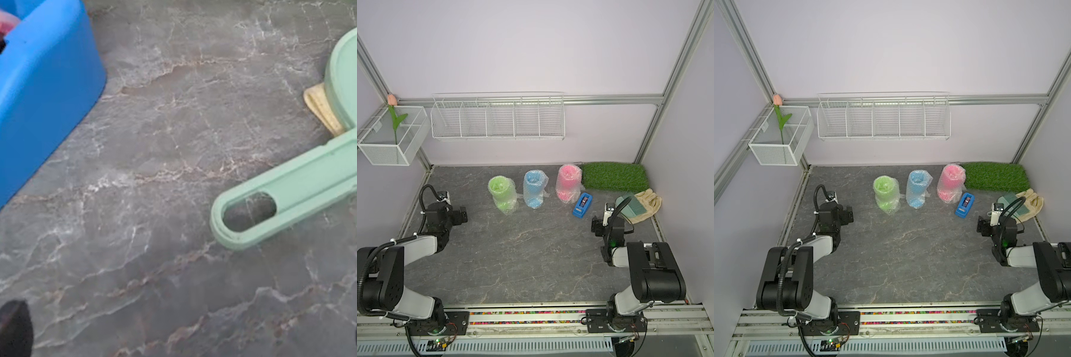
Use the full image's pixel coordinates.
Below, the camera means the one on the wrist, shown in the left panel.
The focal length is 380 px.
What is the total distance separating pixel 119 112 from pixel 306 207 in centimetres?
9.6

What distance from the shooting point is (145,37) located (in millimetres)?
211

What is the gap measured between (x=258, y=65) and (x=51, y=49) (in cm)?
11.2

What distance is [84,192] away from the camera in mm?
169

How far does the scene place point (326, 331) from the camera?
0.489 ft

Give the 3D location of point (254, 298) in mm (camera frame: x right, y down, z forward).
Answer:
(29, 41, 153)

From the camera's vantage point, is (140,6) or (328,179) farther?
(140,6)

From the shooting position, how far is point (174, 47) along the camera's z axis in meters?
0.209

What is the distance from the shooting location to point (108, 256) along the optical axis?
158 mm

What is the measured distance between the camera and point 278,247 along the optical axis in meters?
0.162

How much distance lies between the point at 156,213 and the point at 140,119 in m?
0.046

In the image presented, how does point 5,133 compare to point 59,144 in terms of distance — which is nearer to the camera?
point 5,133

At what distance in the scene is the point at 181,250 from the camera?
6.31 inches

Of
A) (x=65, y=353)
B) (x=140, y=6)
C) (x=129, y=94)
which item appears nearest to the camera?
(x=65, y=353)

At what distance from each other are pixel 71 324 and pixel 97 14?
156mm

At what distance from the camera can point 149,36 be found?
0.212m

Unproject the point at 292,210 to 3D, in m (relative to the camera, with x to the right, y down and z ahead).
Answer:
(0.047, 0.011, 0.160)

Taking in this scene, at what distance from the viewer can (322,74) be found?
0.205 meters

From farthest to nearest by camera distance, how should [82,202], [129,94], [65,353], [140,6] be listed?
1. [140,6]
2. [129,94]
3. [82,202]
4. [65,353]

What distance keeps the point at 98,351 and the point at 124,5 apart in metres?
0.173

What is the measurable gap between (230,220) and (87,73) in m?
0.089

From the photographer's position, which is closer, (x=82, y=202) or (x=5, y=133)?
(x=5, y=133)

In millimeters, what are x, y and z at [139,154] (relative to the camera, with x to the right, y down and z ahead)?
(-18, -12, 178)
